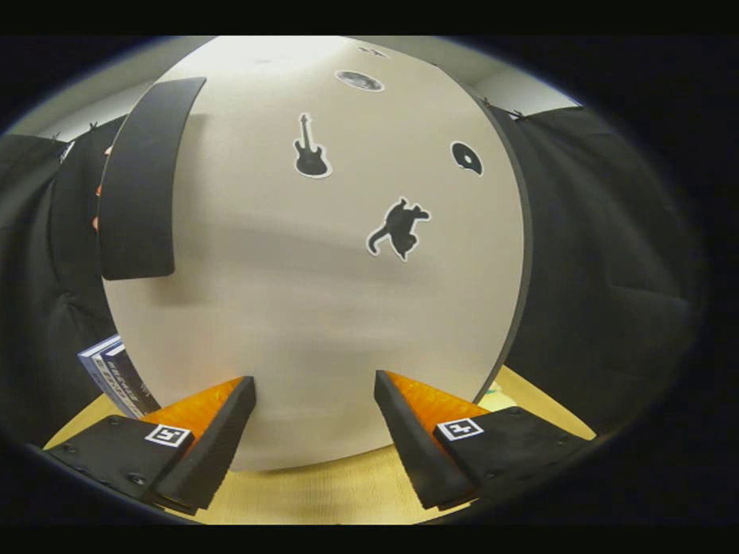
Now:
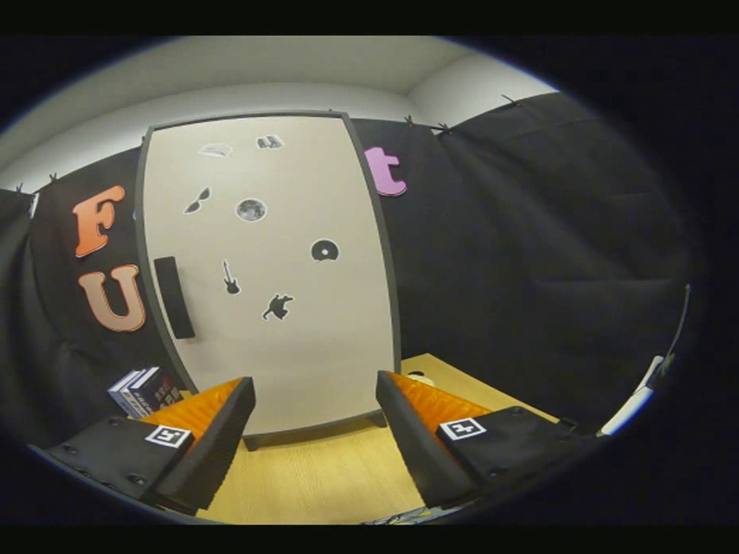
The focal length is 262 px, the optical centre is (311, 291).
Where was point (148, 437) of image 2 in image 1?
on the gripper
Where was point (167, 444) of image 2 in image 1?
on the gripper
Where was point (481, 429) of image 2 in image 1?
on the gripper
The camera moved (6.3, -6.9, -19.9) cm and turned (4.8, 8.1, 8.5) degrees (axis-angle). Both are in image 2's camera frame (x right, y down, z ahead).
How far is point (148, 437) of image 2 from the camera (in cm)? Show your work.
Match in image 1: it moves with the camera, so can't triangulate
Depth by eye ~ 6.6 cm
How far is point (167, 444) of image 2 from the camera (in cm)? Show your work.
Match in image 1: it moves with the camera, so can't triangulate
Depth by eye ~ 6.5 cm
